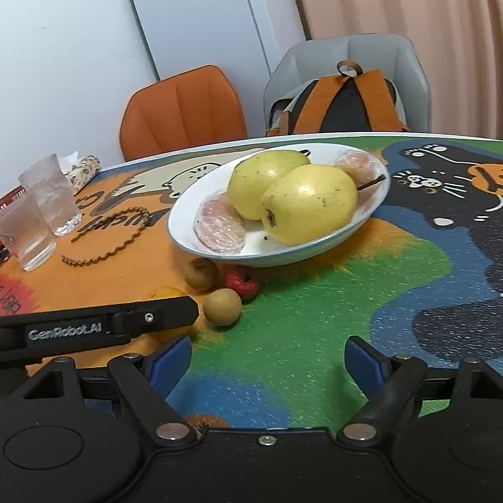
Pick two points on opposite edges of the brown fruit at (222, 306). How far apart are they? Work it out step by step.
Actual span ≈ 2.5 cm
Opposite edges: (222, 288), (222, 326)
Span in the image = 326 - 288 = 38 px
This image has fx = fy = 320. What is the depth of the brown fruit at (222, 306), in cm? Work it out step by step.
Depth = focal length × actual span / span in the image = 320 × 2.5 / 38 = 21.1 cm
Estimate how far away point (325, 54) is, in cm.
74.8
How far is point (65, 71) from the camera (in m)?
0.769
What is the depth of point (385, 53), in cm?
64.3
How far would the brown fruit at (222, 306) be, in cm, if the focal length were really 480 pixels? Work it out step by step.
Depth = focal length × actual span / span in the image = 480 × 2.5 / 38 = 31.6 cm
